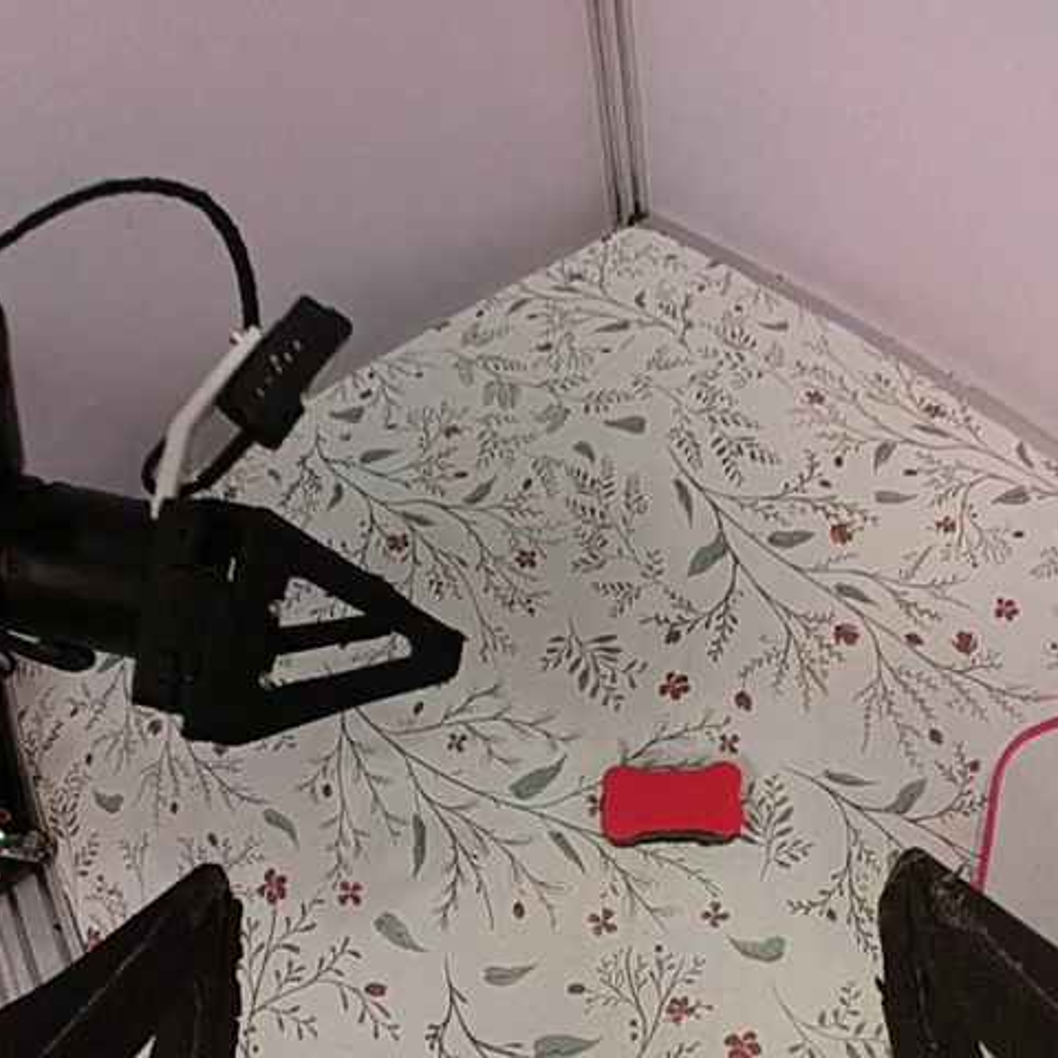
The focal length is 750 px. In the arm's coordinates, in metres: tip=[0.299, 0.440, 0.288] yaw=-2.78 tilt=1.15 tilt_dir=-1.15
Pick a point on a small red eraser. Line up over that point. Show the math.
Small red eraser: pixel (646, 805)
Spot straight below the gripper: (635, 1013)
Error right in the picture: about 0.011 m
Error up in the picture: about 0.101 m
Picture right, in the arm's axes = (cos(yaw), sin(yaw)) = (cos(-2.78), sin(-2.78)) = (-0.935, -0.354)
Picture up, in the arm's axes = (-sin(yaw), cos(yaw)) = (0.354, -0.935)
Move = error right * picture right + error up * picture up = 0.011 * (-0.935, -0.354) + 0.101 * (0.354, -0.935) = (0.025, -0.098) m
Goal = tip + move = (0.299, 0.440) + (0.025, -0.098) = (0.324, 0.342) m
Length of the move = sqrt(0.025^2 + (-0.098)^2) = 0.101 m
Already lined up (within 0.02 m)? 0.101 >= 0.02, so no
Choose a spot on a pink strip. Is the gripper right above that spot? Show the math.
Pink strip: pixel (999, 776)
Spot straight below the gripper: (635, 1013)
Error right in the picture: about 0.195 m
Error up in the picture: about 0.088 m
Picture right, in the arm's axes = (cos(yaw), sin(yaw)) = (cos(-2.78), sin(-2.78)) = (-0.935, -0.354)
Picture up, in the arm's axes = (-sin(yaw), cos(yaw)) = (0.354, -0.935)
Move = error right * picture right + error up * picture up = 0.195 * (-0.935, -0.354) + 0.088 * (0.354, -0.935) = (-0.151, -0.151) m
Goal = tip + move = (0.299, 0.440) + (-0.151, -0.151) = (0.148, 0.289) m
Length of the move = sqrt((-0.151)^2 + (-0.151)^2) = 0.214 m
Lined up (within 0.02 m)? 0.214 >= 0.02, so no
